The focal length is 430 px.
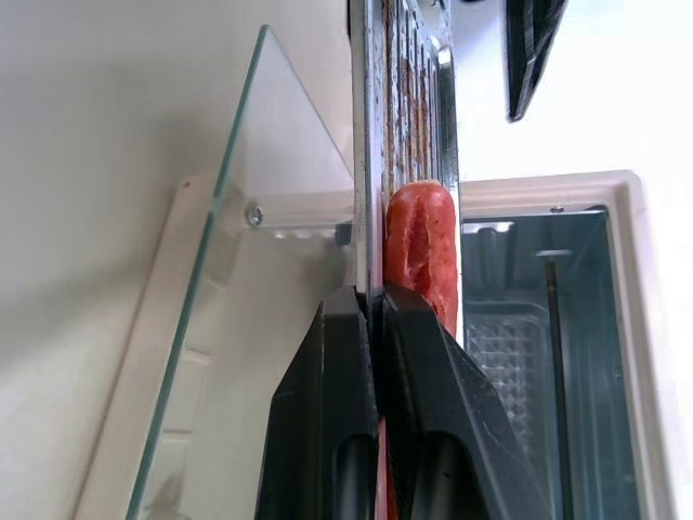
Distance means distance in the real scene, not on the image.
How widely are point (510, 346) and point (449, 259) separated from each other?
0.950 ft

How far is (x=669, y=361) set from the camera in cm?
18.9

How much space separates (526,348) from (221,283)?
262 millimetres

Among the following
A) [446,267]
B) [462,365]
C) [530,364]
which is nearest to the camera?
[462,365]

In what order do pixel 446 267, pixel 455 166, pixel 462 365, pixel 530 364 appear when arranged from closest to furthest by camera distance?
pixel 462 365, pixel 446 267, pixel 455 166, pixel 530 364

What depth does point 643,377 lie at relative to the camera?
194 mm

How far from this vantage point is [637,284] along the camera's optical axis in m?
0.205

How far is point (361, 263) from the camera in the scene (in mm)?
93

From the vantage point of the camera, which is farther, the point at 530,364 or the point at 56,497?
the point at 530,364

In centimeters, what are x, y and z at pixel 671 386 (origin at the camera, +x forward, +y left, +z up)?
(18.6, -14.6, -5.6)

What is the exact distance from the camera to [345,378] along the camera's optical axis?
0.062 m

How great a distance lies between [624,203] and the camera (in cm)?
22.0

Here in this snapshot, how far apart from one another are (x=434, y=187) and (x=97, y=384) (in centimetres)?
13.0

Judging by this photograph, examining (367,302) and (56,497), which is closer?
(367,302)

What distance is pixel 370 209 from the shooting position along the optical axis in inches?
3.76

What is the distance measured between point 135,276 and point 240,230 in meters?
0.066

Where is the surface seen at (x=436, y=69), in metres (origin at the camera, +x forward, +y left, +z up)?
(0.180, -0.041, 0.081)

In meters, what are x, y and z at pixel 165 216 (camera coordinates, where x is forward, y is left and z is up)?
(0.179, 0.074, 0.018)

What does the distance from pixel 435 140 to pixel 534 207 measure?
0.360ft

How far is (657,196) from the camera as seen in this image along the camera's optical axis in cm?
22.0

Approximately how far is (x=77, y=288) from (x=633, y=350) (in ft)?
0.779

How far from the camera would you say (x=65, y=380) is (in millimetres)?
136

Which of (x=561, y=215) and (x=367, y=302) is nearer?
(x=367, y=302)
